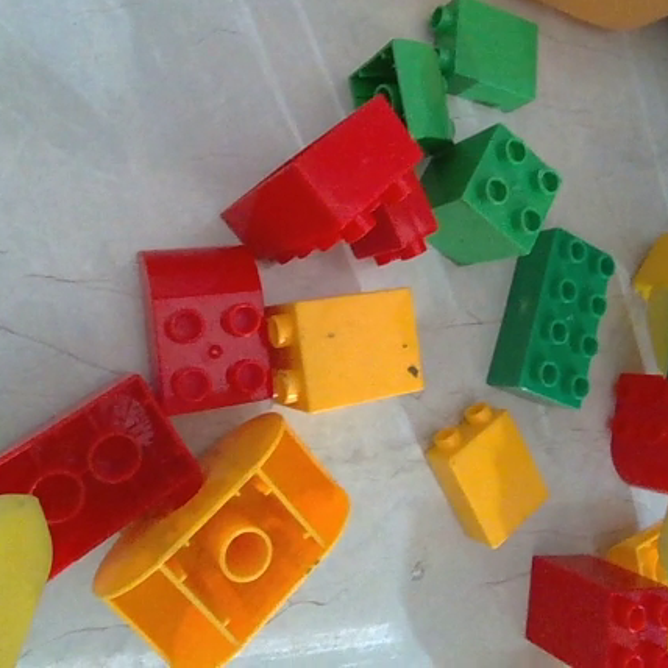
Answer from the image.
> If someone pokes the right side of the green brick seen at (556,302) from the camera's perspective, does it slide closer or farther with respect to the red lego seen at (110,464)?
Closer.
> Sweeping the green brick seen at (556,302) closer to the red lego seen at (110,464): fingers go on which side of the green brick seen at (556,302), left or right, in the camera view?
Right.
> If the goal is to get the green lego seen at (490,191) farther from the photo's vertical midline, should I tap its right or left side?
Left.
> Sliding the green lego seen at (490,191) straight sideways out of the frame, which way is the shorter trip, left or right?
Right.
